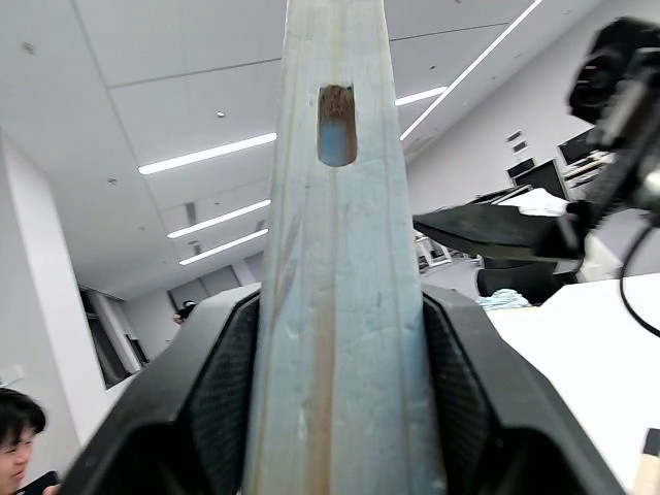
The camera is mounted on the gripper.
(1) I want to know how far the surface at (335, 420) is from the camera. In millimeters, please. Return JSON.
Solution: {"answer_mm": 66}
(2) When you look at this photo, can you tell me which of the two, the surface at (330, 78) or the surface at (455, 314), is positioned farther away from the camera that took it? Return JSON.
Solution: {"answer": "surface at (330, 78)"}
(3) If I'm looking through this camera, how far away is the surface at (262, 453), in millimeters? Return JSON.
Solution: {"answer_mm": 64}
